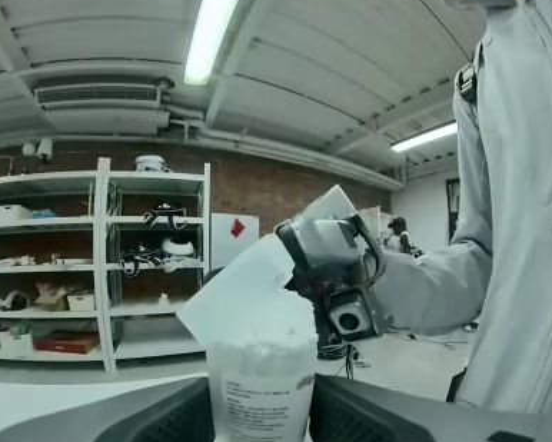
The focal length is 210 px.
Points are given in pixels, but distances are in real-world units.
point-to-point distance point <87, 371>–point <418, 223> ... 6.07 m.
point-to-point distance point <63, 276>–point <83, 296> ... 0.68 m.
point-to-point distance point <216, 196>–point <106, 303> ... 1.92 m.
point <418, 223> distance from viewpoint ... 4.46 m.
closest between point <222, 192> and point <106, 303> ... Point <106, 303>.
